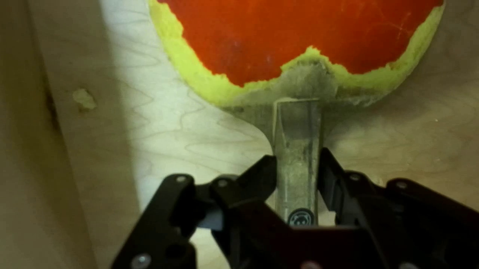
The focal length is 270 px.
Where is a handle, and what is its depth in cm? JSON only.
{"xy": [298, 122], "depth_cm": 14.1}
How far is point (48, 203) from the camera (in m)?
0.15
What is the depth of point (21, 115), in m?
0.14
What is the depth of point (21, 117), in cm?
13.9
